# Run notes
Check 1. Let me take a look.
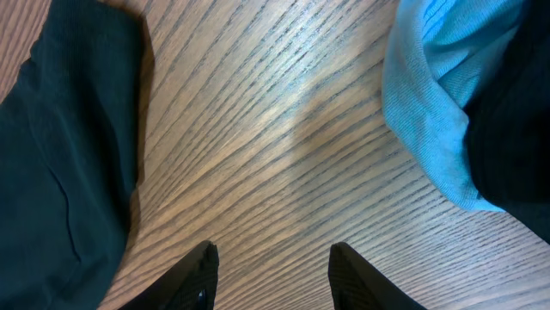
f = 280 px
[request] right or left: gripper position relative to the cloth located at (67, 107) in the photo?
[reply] right
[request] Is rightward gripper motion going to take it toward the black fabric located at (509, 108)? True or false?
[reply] true
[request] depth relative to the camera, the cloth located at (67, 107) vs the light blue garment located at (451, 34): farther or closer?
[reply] farther
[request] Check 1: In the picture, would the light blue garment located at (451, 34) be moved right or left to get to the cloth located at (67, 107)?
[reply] left
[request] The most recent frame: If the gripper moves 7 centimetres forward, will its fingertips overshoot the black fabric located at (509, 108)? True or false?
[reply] true
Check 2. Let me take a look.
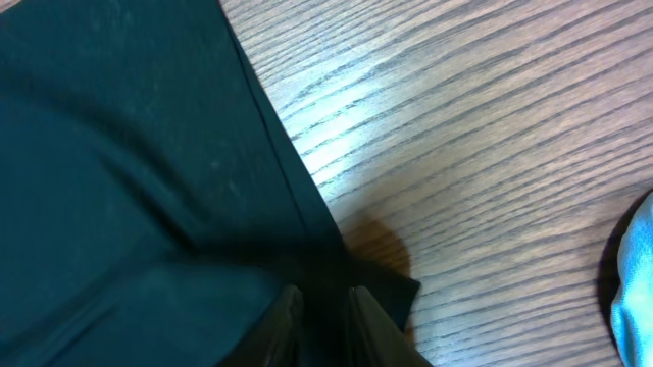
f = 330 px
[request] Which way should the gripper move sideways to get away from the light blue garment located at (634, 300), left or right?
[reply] left
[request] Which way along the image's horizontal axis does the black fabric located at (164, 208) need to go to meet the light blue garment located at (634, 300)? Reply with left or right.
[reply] right
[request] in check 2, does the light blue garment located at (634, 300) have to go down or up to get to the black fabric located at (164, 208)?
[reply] up
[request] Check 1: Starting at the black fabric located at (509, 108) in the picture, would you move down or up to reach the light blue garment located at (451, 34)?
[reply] up
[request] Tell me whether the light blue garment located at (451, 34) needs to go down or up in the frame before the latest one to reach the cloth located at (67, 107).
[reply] down
